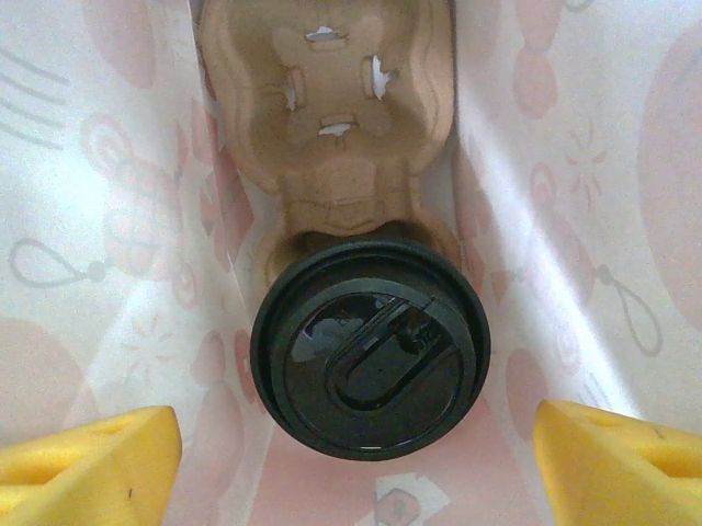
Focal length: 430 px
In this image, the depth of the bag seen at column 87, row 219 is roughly 10 cm.
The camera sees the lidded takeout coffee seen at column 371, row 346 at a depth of 15 cm.
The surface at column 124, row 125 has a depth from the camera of 12 cm.
